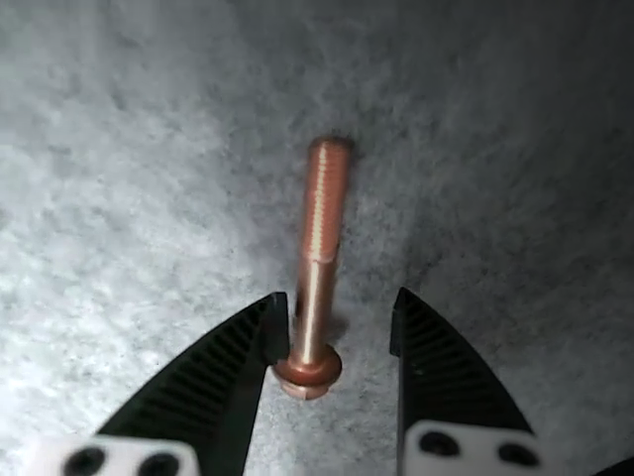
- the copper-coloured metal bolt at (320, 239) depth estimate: 10.9 centimetres.
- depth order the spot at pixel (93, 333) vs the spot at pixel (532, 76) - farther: The spot at pixel (93, 333).
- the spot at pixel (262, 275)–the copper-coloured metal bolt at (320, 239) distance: 2.5 centimetres.
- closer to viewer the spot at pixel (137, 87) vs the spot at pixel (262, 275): The spot at pixel (137, 87).
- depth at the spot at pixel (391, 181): 11.0 centimetres.
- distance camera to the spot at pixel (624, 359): 14.1 centimetres.
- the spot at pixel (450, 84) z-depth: 9.9 centimetres.
